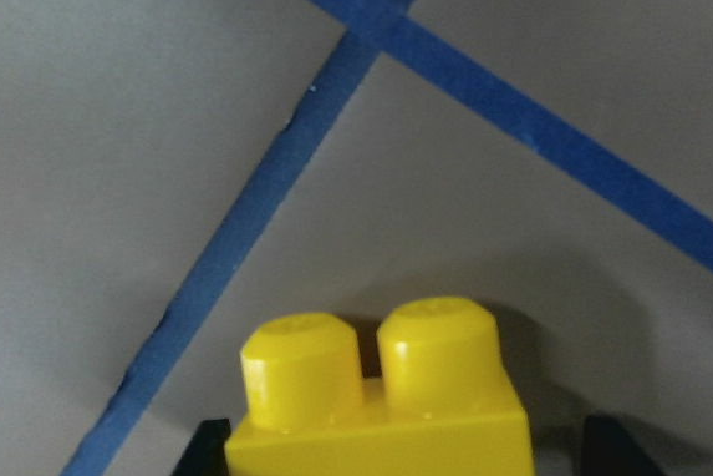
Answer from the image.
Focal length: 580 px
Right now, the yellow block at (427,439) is 4.5 cm from the gripper tips.
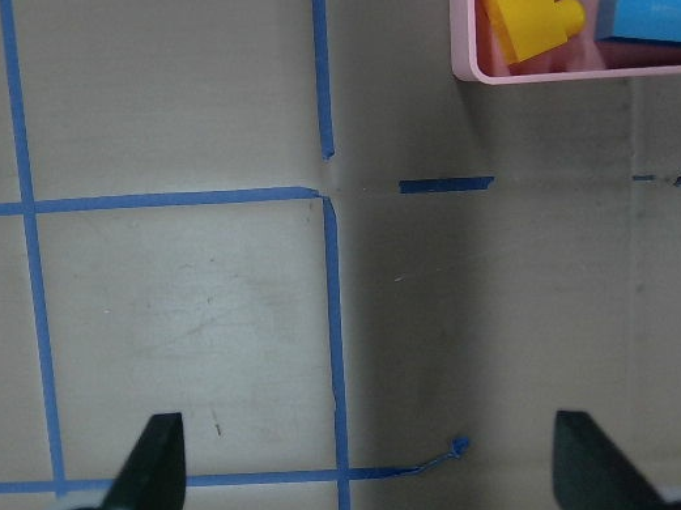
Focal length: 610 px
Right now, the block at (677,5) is 40.1 cm from the gripper tips.
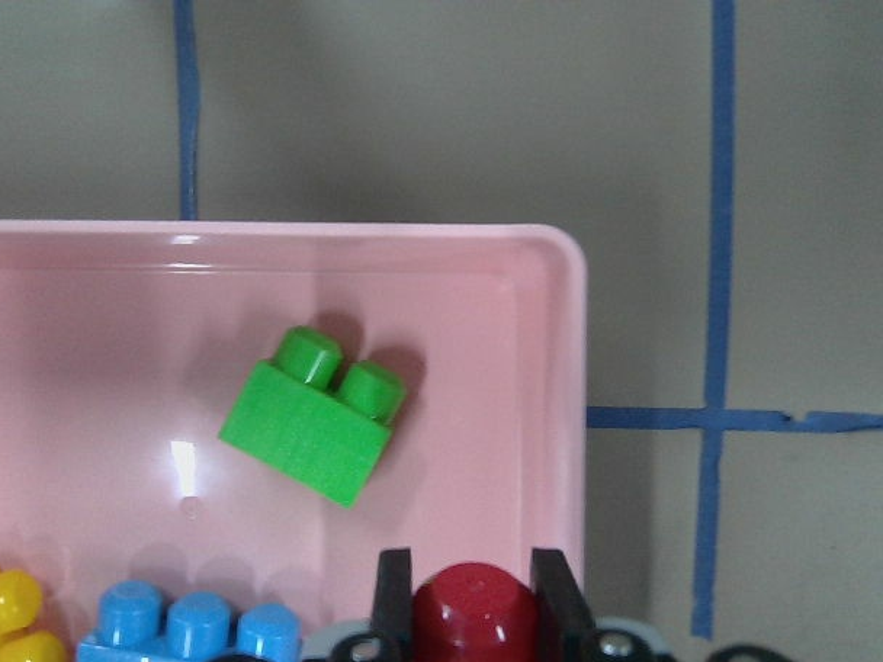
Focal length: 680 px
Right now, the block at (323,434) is 13.4 cm from the gripper tips.
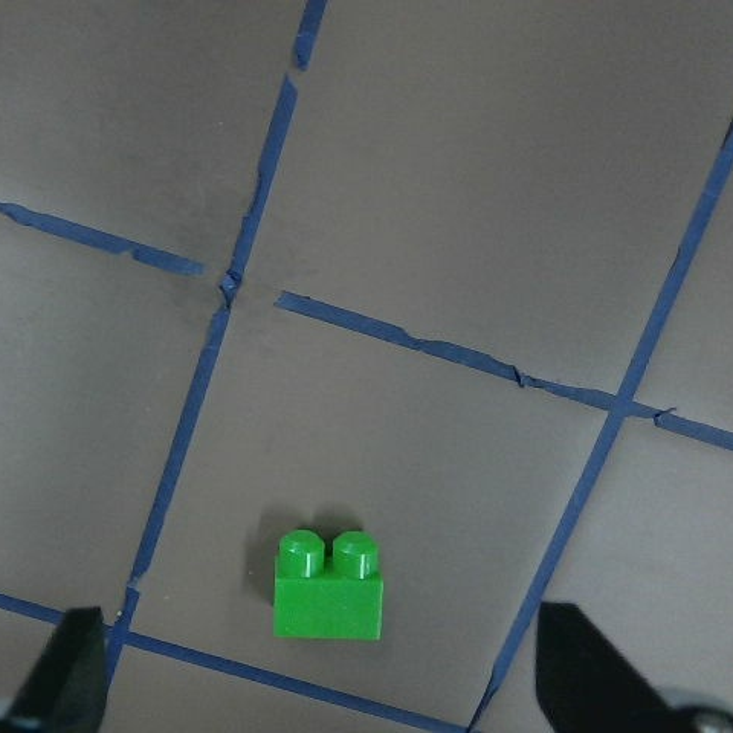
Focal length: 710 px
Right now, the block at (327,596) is 26.3 cm from the gripper tips.
